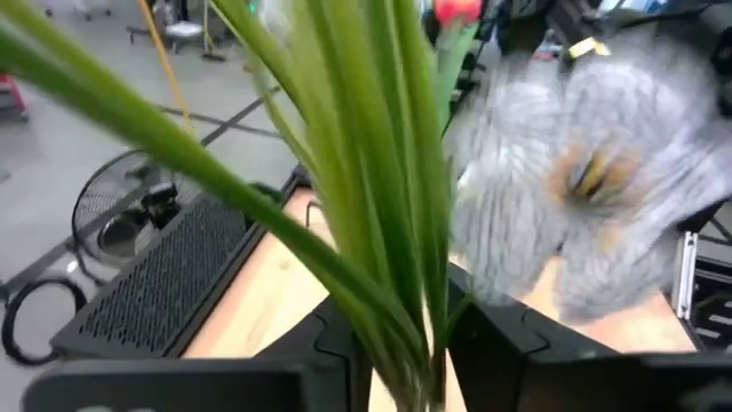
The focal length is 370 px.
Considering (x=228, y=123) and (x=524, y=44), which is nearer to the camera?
(x=524, y=44)

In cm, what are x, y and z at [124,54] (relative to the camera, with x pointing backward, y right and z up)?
(-341.0, -228.0, 144.6)

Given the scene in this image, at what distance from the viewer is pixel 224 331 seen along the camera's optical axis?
482 millimetres

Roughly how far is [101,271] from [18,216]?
2.356 feet

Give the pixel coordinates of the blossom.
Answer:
(572, 184)

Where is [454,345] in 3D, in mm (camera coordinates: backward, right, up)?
(-88, 20, -32)

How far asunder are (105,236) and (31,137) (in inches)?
59.14

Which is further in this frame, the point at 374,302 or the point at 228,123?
the point at 228,123

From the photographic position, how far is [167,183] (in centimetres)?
134.4

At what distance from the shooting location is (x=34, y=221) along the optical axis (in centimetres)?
169.3

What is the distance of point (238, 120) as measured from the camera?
2825mm

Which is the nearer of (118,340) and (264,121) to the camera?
(118,340)

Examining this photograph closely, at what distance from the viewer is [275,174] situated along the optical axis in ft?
7.732

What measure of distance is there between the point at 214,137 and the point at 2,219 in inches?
47.87

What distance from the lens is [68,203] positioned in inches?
71.83

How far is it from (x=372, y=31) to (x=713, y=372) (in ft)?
0.208

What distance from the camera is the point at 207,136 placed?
2.586 m

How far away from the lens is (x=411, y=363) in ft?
0.266
